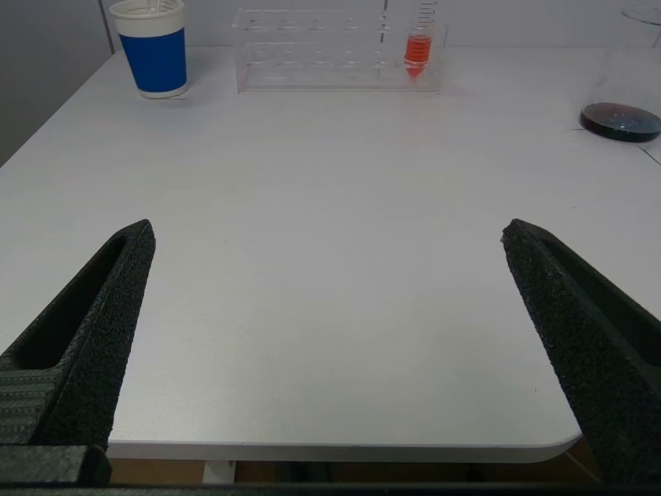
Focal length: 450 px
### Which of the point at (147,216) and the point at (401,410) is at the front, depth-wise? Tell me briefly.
the point at (401,410)

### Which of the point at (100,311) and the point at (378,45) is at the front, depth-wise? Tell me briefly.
the point at (100,311)

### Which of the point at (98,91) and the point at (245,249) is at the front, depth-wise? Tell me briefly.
the point at (245,249)

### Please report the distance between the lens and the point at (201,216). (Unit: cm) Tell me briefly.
About 33.6 centimeters.

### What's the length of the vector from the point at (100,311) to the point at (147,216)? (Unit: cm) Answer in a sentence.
It comes to 27.0 centimeters.

